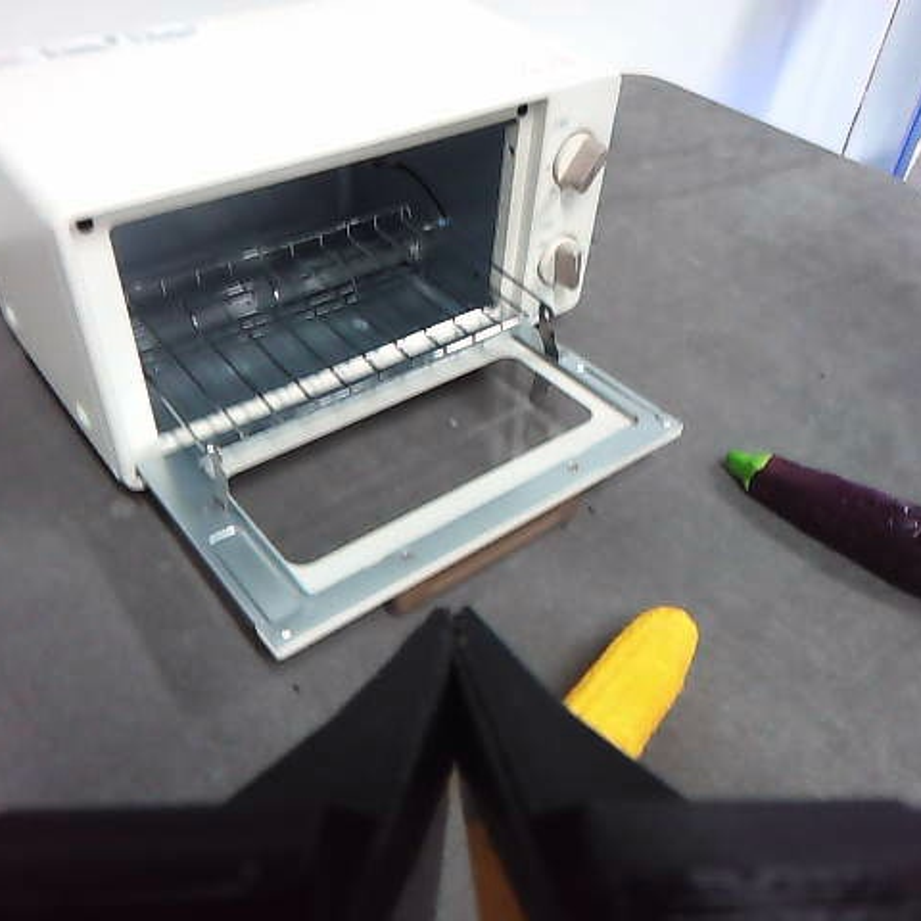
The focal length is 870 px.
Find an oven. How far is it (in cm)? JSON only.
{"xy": [263, 98], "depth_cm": 47.9}
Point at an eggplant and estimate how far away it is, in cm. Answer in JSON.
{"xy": [875, 530], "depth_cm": 51.1}
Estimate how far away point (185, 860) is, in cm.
5.3
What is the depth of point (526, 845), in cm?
7.3
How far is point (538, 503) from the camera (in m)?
0.484
